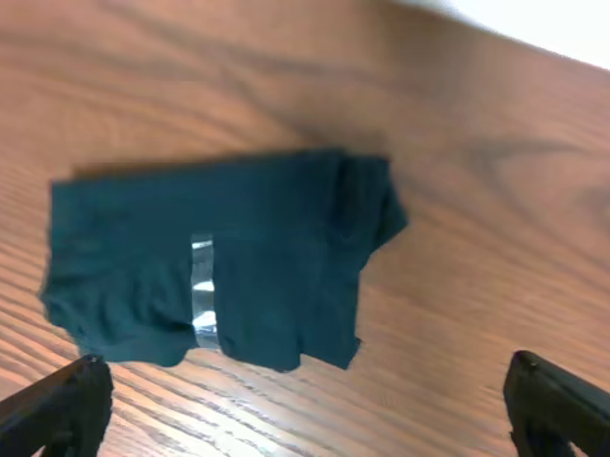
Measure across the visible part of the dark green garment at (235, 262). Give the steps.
Physical span ≈ 20.4 cm
Edges: (49, 271), (367, 256)
Span in pixels = √((367 − 49)² + (271 − 256)²) = 318 px
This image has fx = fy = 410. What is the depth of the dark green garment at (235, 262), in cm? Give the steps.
Depth = focal length × physical span / span in pixels = 410 × 20.4 / 318 = 26.3 cm
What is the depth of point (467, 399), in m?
0.266
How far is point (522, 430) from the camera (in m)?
0.088
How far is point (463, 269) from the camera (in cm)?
27.9
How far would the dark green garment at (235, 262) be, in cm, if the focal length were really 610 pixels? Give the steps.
Depth = focal length × physical span / span in pixels = 610 × 20.4 / 318 = 39.1 cm
